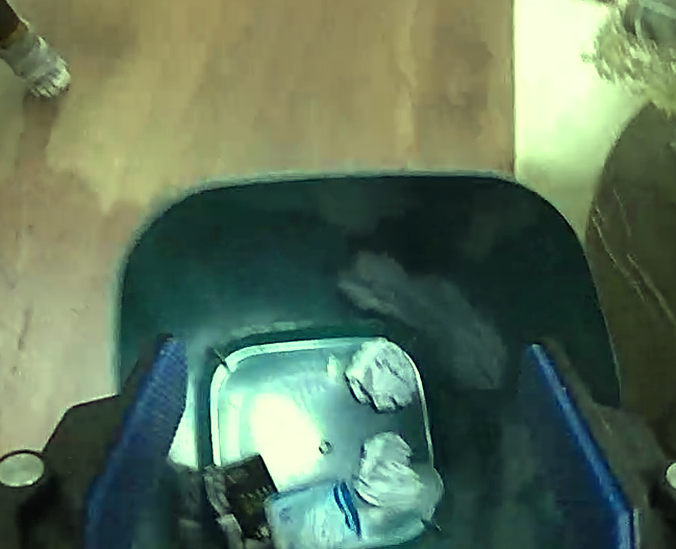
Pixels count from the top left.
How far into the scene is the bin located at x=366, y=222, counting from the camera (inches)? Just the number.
13.9
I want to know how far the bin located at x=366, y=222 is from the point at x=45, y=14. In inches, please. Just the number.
20.8
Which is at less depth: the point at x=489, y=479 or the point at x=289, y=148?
point at x=489, y=479
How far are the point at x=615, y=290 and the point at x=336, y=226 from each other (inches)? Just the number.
9.6
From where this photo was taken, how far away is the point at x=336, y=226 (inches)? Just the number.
14.0
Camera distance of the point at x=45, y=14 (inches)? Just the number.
25.2
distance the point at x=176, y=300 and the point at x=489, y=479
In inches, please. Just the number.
10.4
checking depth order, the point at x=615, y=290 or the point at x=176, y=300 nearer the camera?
point at x=176, y=300
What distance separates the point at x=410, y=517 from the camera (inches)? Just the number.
20.1
